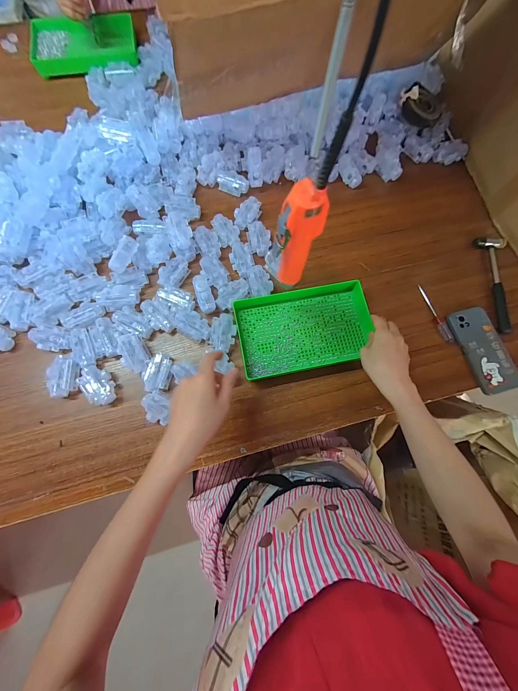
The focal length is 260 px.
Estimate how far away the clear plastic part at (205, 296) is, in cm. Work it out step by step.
Edge pixels: (198, 274), (210, 313)
Actual size across the line of sight ≈ 7.6 cm
Apparent size = √((210 - 198)² + (313 - 274)²) = 41 px
Distance = focal length · actual size / apparent size = 260 · 7.6 / 41 = 48.2 cm
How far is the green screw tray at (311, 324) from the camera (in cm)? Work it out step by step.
Edge pixels: (238, 341), (370, 316)
Actual size across the line of sight ≈ 24.8 cm
Apparent size = √((370 - 238)² + (341 - 316)²) = 134 px
Distance = focal length · actual size / apparent size = 260 · 24.8 / 134 = 48.1 cm
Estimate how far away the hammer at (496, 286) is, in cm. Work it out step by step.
Edge pixels: (482, 237), (510, 332)
Actual size across the line of sight ≈ 20.3 cm
Apparent size = √((510 - 482)² + (332 - 237)²) = 99 px
Distance = focal length · actual size / apparent size = 260 · 20.3 / 99 = 53.3 cm
